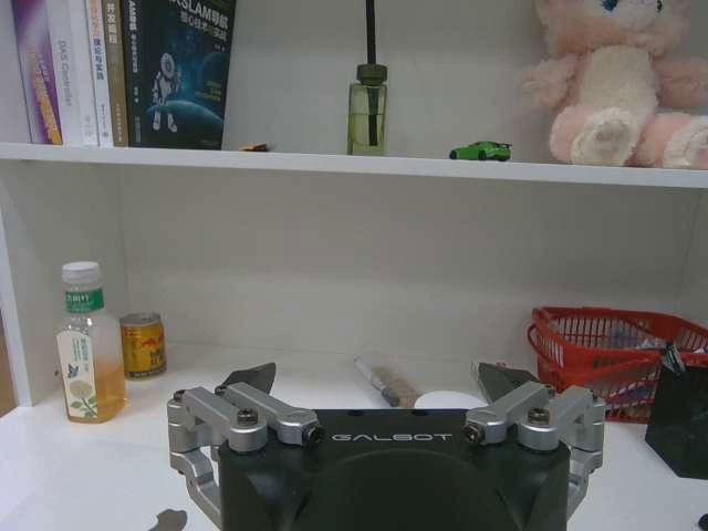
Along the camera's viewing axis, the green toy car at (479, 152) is 52.0 cm out.
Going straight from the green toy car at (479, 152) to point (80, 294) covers 51.3 cm.
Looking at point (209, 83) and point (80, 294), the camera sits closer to point (80, 294).
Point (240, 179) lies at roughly 72.9 cm from the camera.
